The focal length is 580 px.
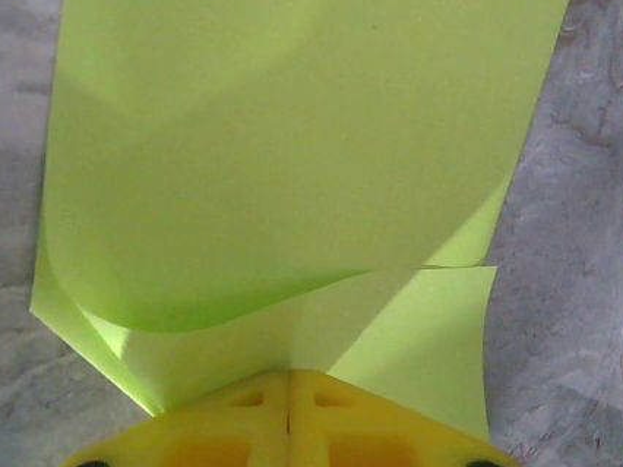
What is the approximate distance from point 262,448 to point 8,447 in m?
0.03

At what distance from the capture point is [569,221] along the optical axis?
0.16 metres

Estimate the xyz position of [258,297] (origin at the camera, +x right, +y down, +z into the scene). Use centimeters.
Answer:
(-0.8, 0.9, 8.2)

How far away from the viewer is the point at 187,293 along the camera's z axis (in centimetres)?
7.3

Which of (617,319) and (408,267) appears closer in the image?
(408,267)

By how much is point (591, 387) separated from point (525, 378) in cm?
7.6

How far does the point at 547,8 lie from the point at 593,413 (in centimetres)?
19.8

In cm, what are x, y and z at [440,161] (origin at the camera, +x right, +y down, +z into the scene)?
(2.3, -1.3, 10.2)

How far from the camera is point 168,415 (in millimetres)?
76

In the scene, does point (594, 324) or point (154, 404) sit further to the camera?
point (594, 324)

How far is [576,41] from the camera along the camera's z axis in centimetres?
12.6

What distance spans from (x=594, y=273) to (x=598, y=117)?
6.0cm

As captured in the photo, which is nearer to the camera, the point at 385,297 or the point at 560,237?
the point at 385,297

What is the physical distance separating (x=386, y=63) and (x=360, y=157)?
1.4 centimetres

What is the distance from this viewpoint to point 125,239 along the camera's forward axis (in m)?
0.06

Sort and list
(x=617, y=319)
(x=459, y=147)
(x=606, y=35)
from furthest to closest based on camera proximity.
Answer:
(x=617, y=319) → (x=606, y=35) → (x=459, y=147)

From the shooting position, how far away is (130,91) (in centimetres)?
5.8

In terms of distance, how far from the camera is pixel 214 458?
2.92 inches

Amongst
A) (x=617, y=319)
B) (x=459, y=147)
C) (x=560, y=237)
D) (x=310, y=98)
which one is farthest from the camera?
(x=617, y=319)

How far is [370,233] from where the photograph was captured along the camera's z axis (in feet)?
0.31

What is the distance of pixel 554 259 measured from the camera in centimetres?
16.1

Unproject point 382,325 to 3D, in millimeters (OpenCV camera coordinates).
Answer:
(13, 17, 107)

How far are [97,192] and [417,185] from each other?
0.06 meters
